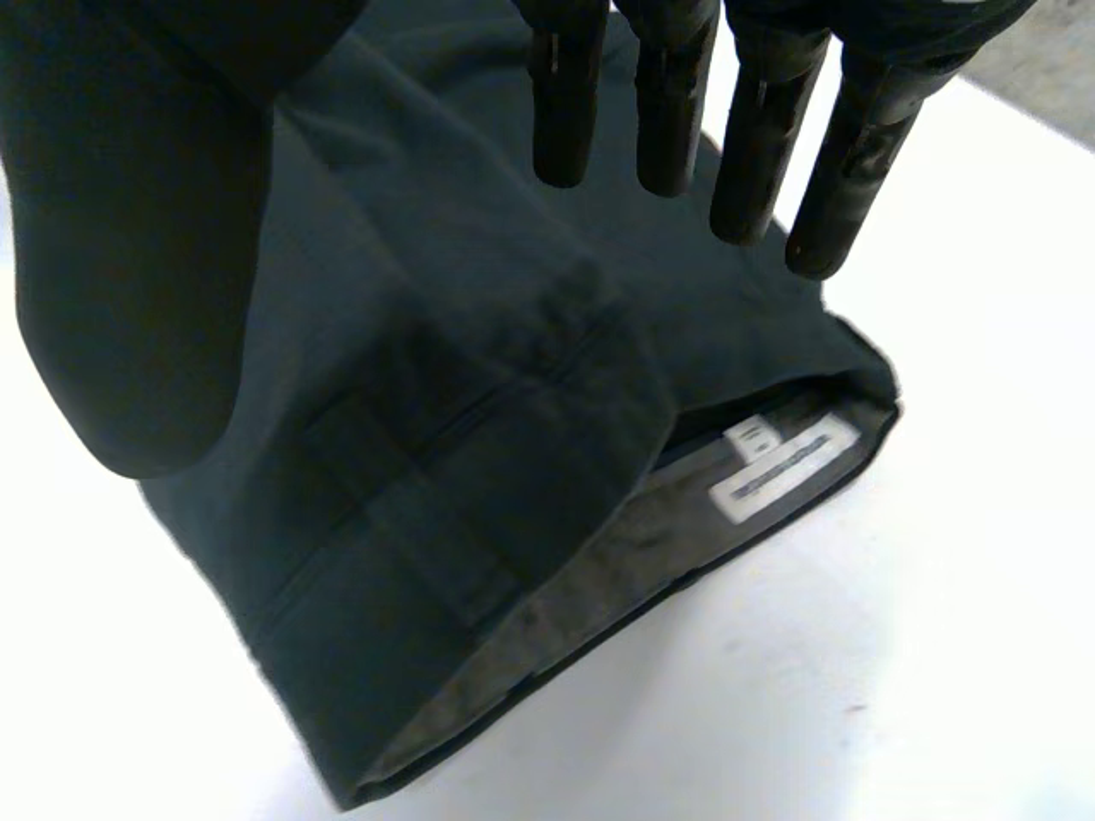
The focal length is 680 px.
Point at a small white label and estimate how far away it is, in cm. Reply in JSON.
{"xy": [758, 486], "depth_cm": 26.2}
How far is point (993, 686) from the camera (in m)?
0.237
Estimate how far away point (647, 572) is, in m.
0.232
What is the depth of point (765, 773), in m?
0.204
